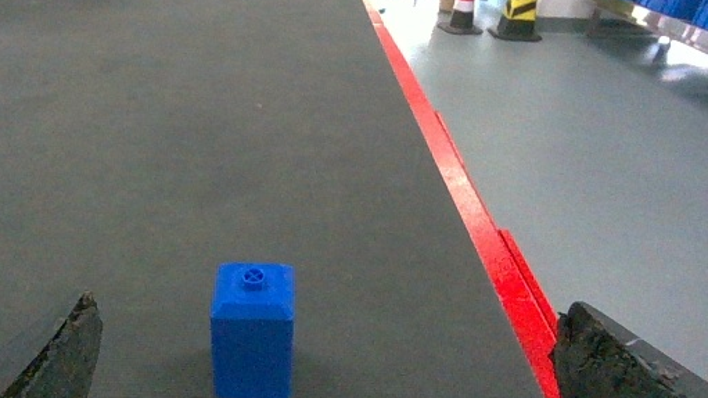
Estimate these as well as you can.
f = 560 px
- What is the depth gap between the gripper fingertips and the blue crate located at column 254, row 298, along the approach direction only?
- Roughly 16 cm.
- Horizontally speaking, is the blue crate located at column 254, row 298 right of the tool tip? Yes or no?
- No.
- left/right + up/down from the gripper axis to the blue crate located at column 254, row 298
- Left 2 cm, then down 13 cm.
